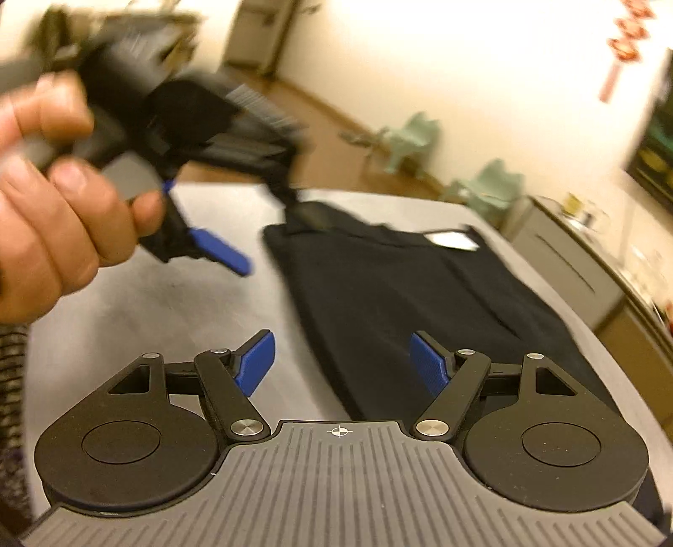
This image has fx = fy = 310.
(1) Taking 1 metre as the threshold, is the point at (361, 41) beyond it from the camera? True or false?
Solution: True
(2) Taking 3.1 metres as the threshold, is the point at (574, 158) beyond it from the camera? True or false?
Solution: False
(3) Taking 0.1 metres as the threshold, is the point at (378, 239) beyond it from the camera? True or false?
Solution: True
(4) Taking 1 metre as the threshold, is the point at (352, 145) beyond it from the camera? True or false?
Solution: True
(5) Taking 1 metre as the threshold, is the point at (435, 178) beyond it from the camera? True or false?
Solution: True
(6) Taking 4 metres as the threshold, is the point at (520, 185) beyond it from the camera? True or false?
Solution: False
